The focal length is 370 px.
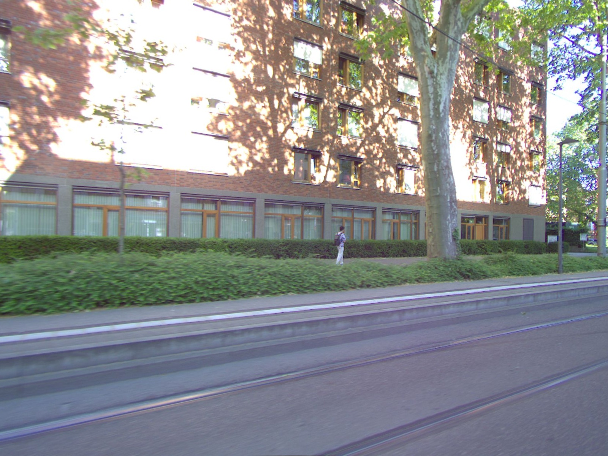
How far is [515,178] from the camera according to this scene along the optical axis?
110 feet

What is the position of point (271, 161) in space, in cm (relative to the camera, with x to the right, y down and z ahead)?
(-181, -349, 2058)

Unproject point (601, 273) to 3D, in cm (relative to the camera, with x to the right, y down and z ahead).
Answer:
(930, 138, 1187)

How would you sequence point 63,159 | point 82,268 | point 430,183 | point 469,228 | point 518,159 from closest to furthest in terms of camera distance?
point 82,268 < point 430,183 < point 63,159 < point 469,228 < point 518,159

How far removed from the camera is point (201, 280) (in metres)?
6.95

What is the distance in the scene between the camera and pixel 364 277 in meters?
8.93

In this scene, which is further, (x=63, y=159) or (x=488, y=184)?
(x=488, y=184)

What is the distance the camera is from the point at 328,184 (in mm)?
22603

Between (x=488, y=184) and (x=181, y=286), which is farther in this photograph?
(x=488, y=184)

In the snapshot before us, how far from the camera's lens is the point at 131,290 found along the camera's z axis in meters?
6.30

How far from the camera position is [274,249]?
61.9ft

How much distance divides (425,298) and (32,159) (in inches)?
624

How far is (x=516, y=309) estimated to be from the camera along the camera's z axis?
24.5 ft

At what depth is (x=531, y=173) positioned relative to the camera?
3490cm

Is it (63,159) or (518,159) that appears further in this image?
(518,159)

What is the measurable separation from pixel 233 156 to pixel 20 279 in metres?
14.4

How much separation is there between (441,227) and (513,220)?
26636mm

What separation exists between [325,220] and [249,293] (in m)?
15.4

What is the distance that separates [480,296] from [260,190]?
14547 mm

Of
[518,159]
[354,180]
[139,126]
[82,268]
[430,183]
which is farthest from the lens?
[518,159]

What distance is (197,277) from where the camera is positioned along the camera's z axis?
272 inches

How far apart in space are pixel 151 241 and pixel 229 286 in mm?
9747

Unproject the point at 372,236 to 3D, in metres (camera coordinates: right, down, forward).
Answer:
(4.15, 0.53, 22.94)
